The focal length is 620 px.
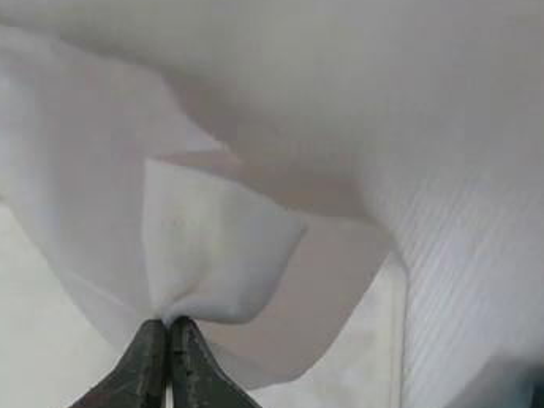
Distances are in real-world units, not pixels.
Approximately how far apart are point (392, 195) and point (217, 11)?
11.7cm

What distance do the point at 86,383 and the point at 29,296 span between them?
5.7 centimetres

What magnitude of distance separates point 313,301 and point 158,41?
140 mm

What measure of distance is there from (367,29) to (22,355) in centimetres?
24.1

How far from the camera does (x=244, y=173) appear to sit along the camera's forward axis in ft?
0.982

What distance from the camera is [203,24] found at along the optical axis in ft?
0.951

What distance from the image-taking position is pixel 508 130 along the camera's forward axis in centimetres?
29.2

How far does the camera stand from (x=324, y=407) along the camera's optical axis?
315 millimetres

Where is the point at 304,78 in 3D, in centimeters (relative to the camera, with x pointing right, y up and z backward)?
(1.4, 5.7, -29.1)

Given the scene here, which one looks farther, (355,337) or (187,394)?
(355,337)

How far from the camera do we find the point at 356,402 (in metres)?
0.313

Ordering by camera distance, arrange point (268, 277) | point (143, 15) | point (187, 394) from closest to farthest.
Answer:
1. point (187, 394)
2. point (268, 277)
3. point (143, 15)

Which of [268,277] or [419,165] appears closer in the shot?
[268,277]

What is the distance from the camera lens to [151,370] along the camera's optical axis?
103 mm

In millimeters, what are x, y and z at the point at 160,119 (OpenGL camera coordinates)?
(-51, 38, -280)

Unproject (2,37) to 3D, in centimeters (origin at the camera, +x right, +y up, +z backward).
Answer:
(-11.4, 7.1, -25.2)

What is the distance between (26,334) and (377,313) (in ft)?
0.607

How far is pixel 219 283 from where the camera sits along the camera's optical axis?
156mm

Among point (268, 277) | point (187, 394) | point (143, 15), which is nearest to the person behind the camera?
point (187, 394)

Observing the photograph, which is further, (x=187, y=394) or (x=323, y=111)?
(x=323, y=111)

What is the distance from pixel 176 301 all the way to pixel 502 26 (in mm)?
207

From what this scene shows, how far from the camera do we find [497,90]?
289mm

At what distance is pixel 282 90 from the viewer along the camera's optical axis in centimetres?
29.3
